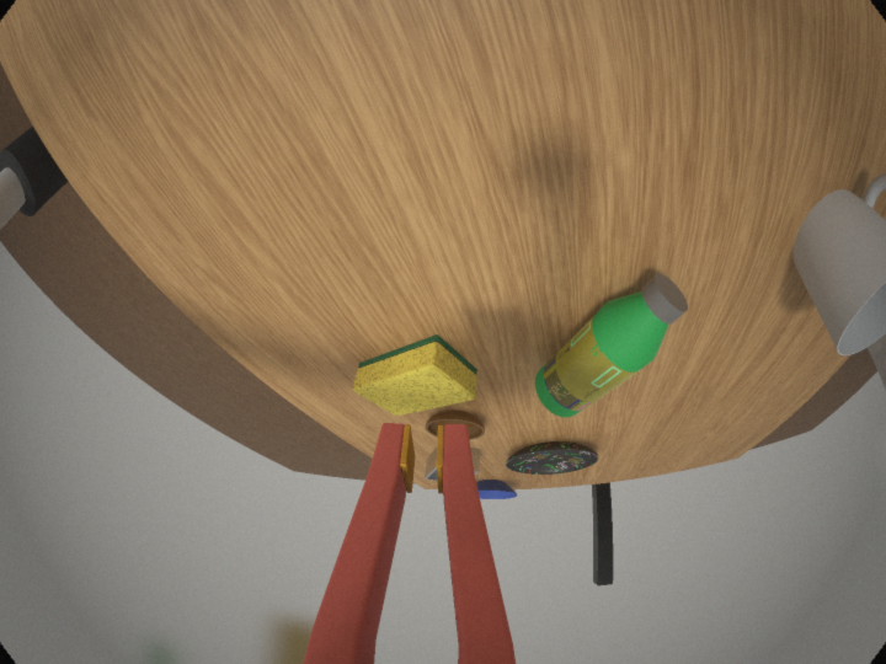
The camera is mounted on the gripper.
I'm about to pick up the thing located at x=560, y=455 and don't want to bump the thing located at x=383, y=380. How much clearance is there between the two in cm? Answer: About 20.1cm.
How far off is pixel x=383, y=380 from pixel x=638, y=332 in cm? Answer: About 20.1cm.
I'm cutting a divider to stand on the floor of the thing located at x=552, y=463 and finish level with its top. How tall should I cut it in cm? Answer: About 1.5cm.
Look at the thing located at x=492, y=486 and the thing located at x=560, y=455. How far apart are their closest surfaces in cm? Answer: About 11.9cm.
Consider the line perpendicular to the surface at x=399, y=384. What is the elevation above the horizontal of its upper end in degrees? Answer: About 88°.
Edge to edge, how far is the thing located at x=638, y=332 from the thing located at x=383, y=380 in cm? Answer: About 5.3cm.
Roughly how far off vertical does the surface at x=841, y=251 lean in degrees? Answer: About 3°.
